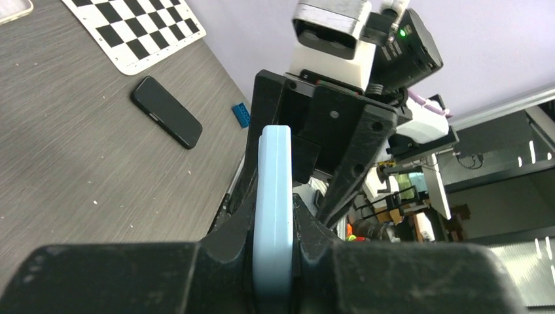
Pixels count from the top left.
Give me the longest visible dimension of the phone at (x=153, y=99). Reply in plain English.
The length of the phone at (x=153, y=99) is about 148 mm.
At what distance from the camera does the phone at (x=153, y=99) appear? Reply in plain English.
The phone at (x=153, y=99) lies at roughly 525 mm from the camera.
